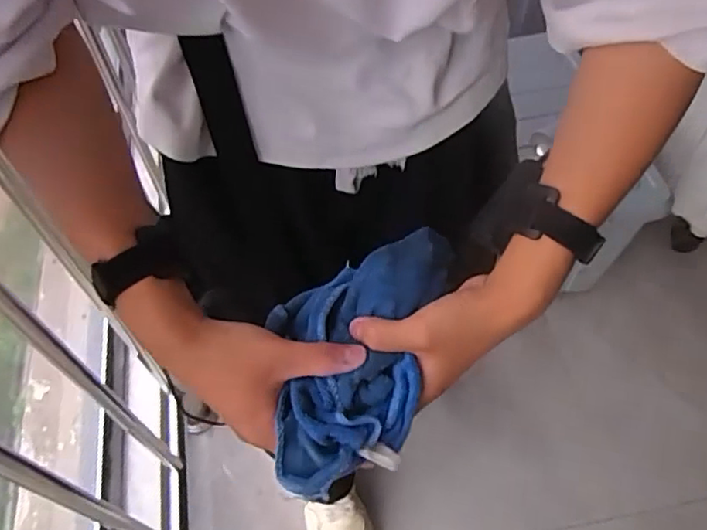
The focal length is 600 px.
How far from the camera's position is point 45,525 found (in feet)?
3.362

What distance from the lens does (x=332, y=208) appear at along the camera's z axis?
1.957 feet

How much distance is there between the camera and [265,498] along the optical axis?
3.661 feet

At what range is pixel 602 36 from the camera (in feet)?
1.145

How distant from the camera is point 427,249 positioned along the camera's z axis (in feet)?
1.498

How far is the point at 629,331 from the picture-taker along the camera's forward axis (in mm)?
1273

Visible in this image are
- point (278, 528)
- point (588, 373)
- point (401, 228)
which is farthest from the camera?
point (588, 373)

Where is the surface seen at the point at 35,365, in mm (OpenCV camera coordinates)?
(-622, 197, 1165)

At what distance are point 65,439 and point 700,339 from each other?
1292mm

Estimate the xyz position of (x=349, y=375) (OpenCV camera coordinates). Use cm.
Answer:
(-0.3, 7.2, 38.8)

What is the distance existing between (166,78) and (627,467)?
111.1cm

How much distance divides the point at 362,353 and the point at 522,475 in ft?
3.047

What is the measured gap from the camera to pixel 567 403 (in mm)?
1229

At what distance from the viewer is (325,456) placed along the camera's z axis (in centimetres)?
37.7

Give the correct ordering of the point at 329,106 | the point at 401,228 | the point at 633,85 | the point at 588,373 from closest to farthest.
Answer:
the point at 633,85
the point at 329,106
the point at 401,228
the point at 588,373

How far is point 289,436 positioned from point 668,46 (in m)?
0.318

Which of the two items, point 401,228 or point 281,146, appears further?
point 401,228

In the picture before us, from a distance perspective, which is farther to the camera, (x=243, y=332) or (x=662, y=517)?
(x=662, y=517)

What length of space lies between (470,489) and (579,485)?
210 millimetres

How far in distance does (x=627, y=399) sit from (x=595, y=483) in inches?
7.27

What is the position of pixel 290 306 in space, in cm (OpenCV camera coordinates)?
(-4.6, 3.0, 43.3)

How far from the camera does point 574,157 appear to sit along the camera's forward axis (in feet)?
1.232

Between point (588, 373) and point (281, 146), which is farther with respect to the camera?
point (588, 373)
